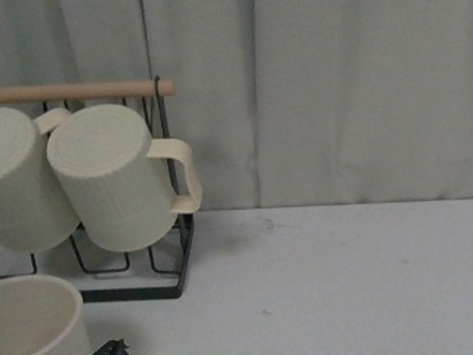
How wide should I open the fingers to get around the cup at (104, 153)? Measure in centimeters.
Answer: 9.6 centimeters
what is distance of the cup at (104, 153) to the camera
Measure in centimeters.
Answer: 43.0 centimeters
